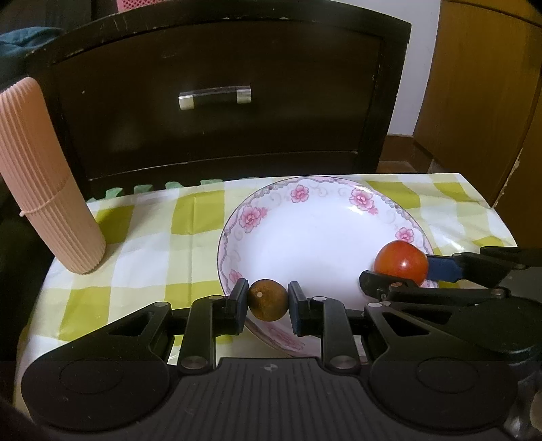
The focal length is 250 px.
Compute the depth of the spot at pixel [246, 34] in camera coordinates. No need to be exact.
Approx. 0.23m
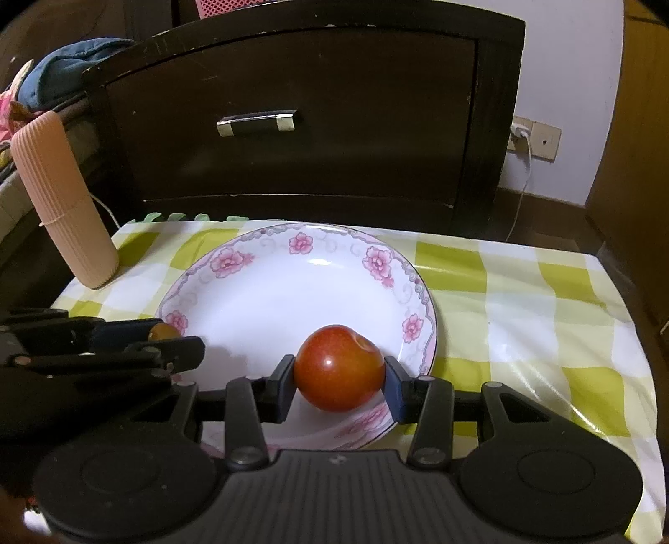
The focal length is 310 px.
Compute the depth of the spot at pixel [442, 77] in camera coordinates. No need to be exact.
Approx. 0.24m
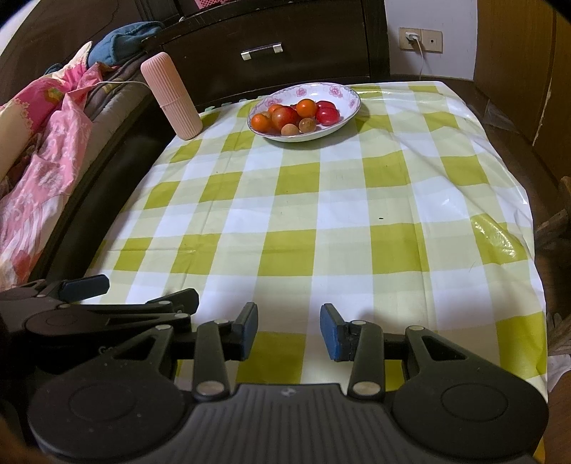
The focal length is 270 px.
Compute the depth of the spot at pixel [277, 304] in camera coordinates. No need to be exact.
Approx. 0.25m
